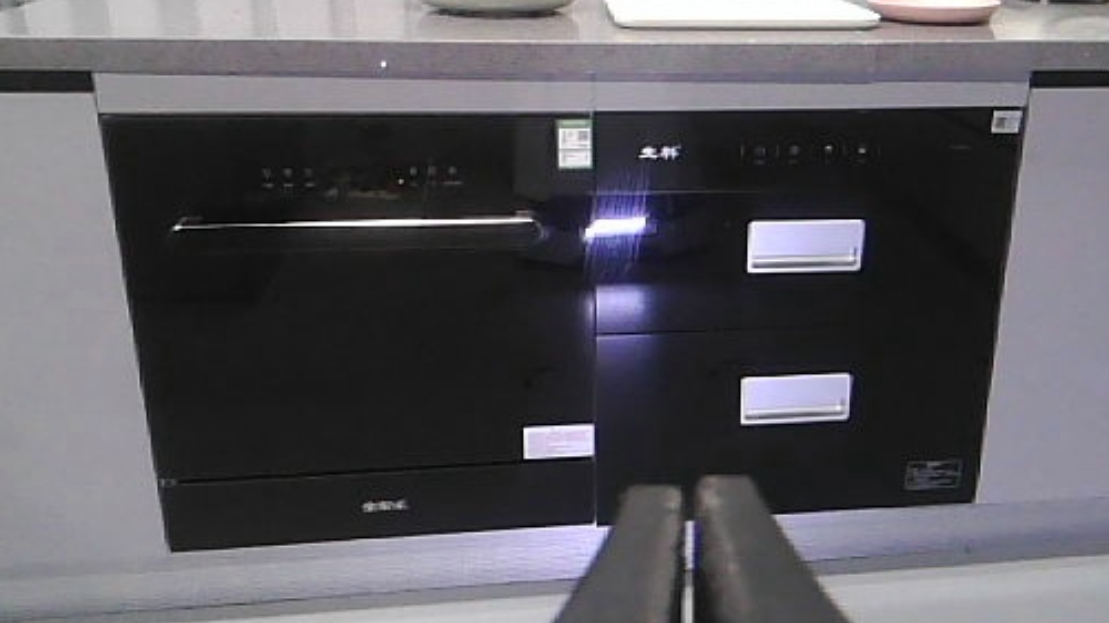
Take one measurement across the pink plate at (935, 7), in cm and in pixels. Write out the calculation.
True size ≈ 17.7 cm
Edges: (872, 7), (996, 7)
Apparent size = 996 − 872 = 124 px
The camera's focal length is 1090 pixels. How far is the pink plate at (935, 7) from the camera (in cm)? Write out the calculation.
Depth = focal length × true size ÷ apparent size = 1090 × 17.7 ÷ 124 = 155.6 cm
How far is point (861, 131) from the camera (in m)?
1.473
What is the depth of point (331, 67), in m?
1.337
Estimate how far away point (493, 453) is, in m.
1.557
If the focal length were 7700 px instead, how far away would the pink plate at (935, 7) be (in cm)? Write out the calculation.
Depth = focal length × true size ÷ apparent size = 7700 × 17.7 ÷ 124 = 1099.1 cm
